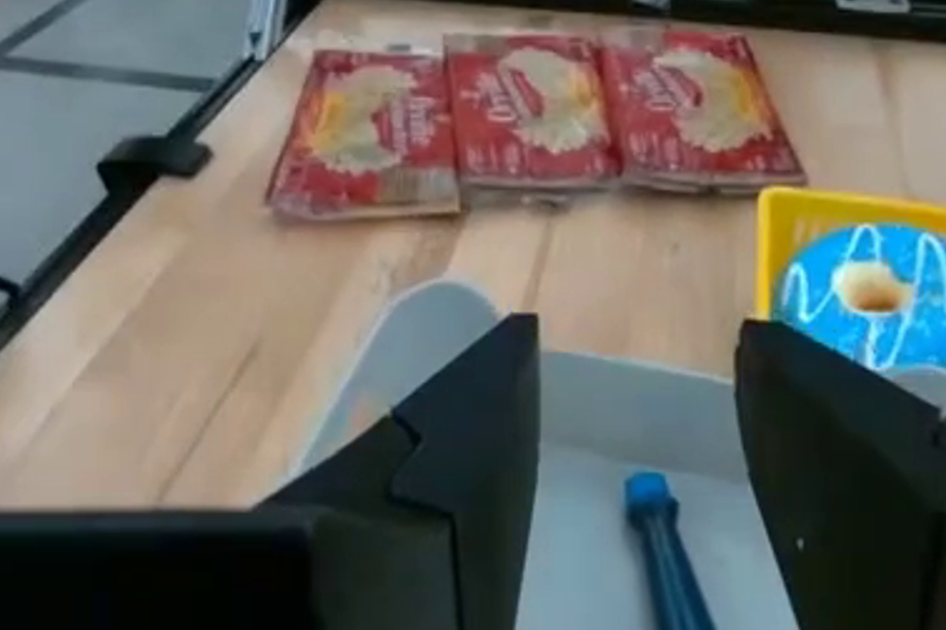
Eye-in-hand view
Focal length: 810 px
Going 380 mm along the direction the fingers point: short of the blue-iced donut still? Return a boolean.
False
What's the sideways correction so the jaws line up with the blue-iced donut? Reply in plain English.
It comes to 117 mm to the right.
